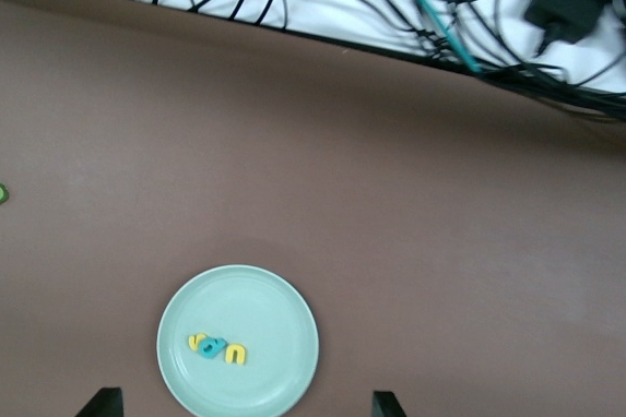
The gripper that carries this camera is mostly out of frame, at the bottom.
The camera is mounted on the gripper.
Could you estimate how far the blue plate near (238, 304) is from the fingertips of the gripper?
0.380 metres.
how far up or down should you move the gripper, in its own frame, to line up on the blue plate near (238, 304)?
Down 0.058 metres.
